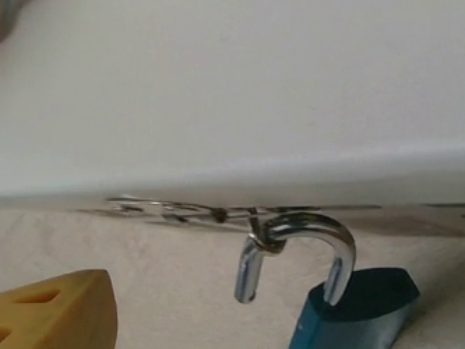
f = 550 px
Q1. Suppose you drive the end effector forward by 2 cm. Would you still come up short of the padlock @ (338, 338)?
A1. No

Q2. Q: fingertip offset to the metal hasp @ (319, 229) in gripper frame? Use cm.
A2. 0.2 cm right / 1.5 cm up / 0.2 cm forward

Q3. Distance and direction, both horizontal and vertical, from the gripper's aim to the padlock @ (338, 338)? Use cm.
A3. 0.7 cm right / 1.8 cm down

